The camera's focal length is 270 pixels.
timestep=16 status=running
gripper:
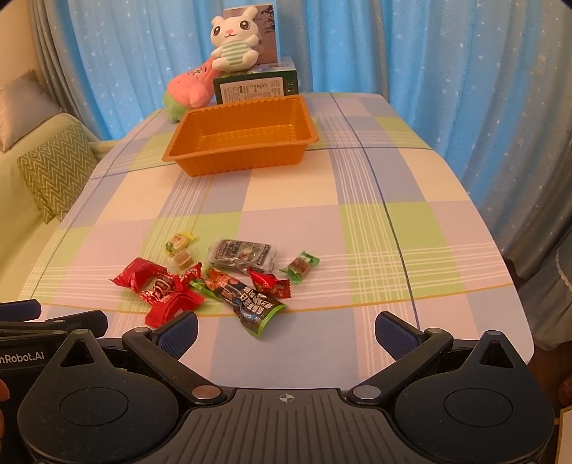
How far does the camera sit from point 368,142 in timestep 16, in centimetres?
53.4
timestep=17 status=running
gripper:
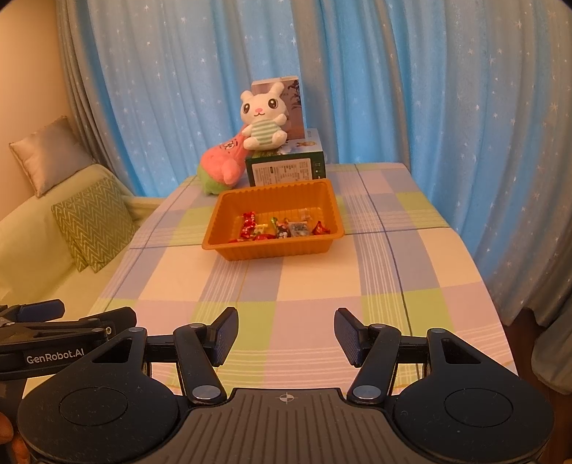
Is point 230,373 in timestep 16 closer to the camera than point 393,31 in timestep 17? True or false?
true
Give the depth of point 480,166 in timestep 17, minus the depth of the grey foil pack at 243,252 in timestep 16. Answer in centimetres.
45.3
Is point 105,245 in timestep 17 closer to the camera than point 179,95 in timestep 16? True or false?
false
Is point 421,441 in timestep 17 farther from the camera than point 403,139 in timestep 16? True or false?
false
